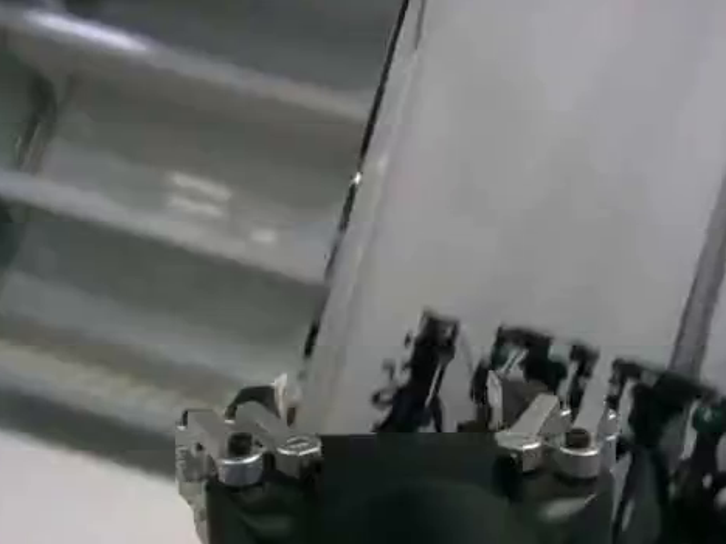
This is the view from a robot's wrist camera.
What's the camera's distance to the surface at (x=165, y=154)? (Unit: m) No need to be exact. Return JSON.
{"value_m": 1.43}

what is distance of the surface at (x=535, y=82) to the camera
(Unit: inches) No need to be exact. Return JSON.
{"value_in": 61}

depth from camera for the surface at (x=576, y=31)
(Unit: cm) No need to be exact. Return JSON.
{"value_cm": 155}

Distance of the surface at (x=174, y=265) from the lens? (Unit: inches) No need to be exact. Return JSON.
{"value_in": 55}

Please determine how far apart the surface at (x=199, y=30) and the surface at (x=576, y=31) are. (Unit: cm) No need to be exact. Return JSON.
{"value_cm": 111}

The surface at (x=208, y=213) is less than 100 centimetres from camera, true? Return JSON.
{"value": false}

